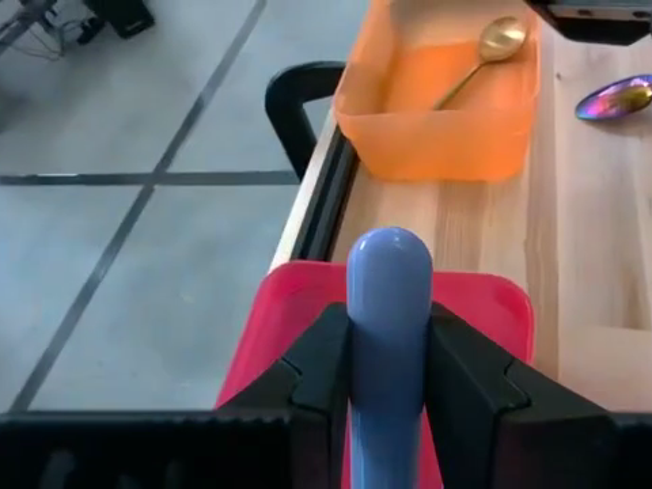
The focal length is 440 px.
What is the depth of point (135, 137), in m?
2.24
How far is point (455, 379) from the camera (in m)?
0.08
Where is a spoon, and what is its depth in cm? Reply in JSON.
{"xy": [635, 93], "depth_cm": 29.1}
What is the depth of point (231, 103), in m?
2.17
